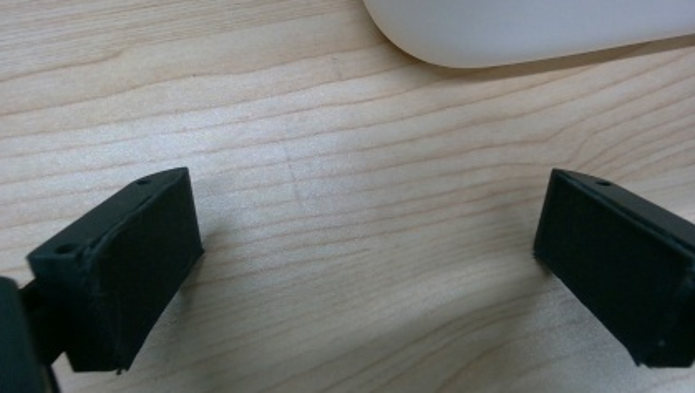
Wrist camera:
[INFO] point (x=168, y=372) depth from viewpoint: 3.6 in
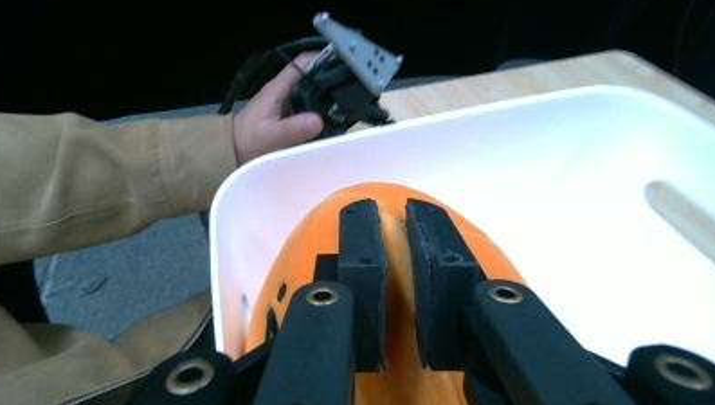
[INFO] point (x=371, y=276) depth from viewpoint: 3.0 in
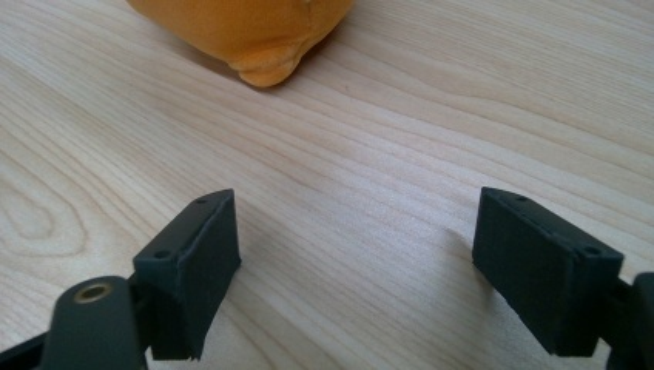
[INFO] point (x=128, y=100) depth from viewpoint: 5.4 in
